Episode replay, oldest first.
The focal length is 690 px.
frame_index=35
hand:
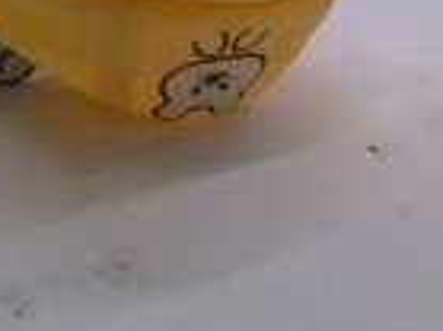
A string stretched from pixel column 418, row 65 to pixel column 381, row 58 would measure 0.019 m.
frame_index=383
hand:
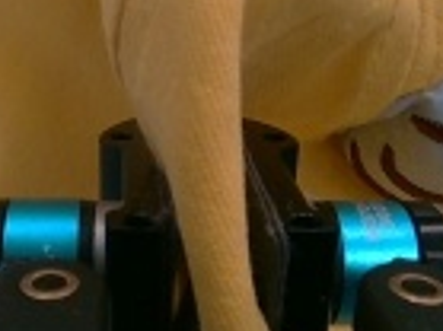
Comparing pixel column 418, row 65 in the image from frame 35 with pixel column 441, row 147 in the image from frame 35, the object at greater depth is pixel column 418, row 65 in the image from frame 35.
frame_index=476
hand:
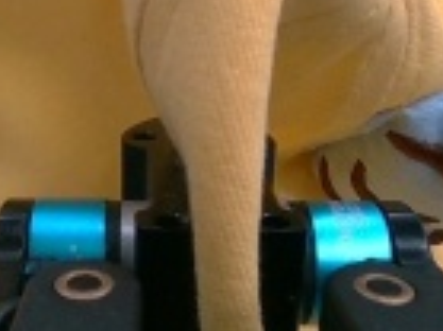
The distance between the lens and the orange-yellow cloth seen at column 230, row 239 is 0.077 m.
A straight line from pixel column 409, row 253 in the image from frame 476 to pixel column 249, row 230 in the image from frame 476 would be 0.022 m long.
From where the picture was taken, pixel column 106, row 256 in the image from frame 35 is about 0.217 m away.
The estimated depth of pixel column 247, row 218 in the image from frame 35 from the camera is 0.243 m.
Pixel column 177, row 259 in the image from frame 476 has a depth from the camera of 0.086 m.
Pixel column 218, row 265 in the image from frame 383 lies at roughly 0.078 m from the camera.
